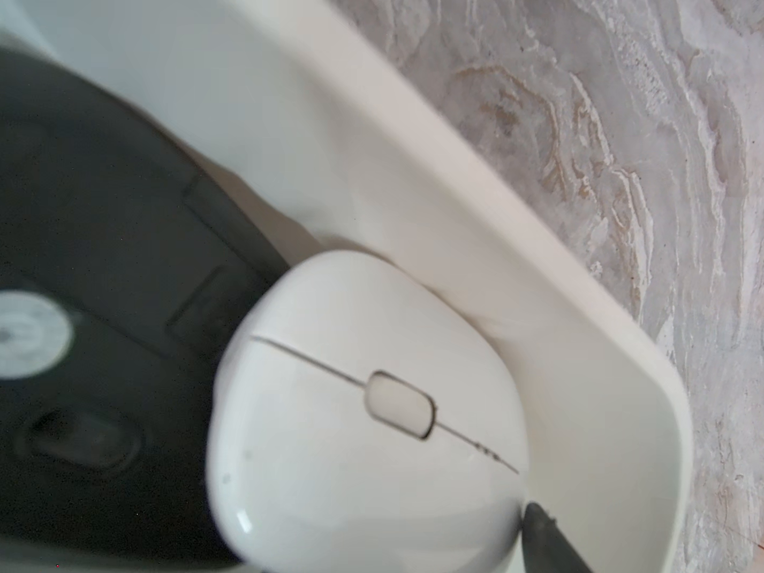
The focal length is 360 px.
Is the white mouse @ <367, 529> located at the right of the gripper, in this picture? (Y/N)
N

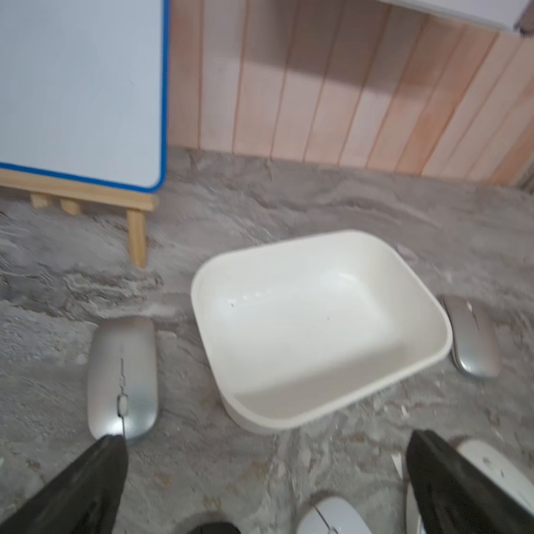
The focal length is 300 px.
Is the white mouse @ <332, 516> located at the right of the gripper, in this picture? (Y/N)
Y

